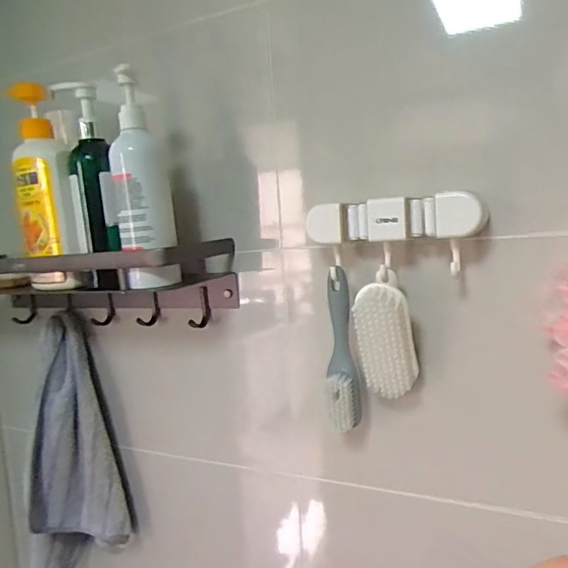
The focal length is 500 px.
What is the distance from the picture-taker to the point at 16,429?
0.94m

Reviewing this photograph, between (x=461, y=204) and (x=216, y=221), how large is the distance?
0.31 m

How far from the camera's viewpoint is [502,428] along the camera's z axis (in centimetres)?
56.8

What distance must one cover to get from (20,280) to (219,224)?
1.010ft

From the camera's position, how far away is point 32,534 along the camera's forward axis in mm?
732

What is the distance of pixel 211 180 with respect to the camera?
0.65 metres

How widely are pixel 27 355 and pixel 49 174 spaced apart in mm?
373

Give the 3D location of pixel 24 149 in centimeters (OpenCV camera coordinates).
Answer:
(-32.3, -16.7, 62.5)

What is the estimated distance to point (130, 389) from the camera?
78.1 centimetres

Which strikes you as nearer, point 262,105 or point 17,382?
point 262,105

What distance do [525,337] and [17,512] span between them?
728 mm

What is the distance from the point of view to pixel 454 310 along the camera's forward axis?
21.83 inches

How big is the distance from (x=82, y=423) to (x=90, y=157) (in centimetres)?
40.4

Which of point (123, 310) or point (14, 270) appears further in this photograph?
point (123, 310)

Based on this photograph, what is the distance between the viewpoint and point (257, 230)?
0.68 metres

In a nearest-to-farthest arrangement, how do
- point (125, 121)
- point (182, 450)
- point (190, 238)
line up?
1. point (125, 121)
2. point (190, 238)
3. point (182, 450)

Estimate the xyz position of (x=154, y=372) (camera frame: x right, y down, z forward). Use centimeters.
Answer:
(-19.9, 13.7, 77.2)

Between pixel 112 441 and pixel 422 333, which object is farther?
pixel 112 441

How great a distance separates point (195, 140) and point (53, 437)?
47.5 cm

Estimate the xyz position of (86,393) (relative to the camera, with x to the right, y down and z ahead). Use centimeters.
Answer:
(-30.0, 16.5, 76.0)

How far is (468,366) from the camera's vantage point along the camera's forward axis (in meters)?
0.57

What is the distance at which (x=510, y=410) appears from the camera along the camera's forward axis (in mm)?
562

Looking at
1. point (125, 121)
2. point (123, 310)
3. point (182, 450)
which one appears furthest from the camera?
point (182, 450)
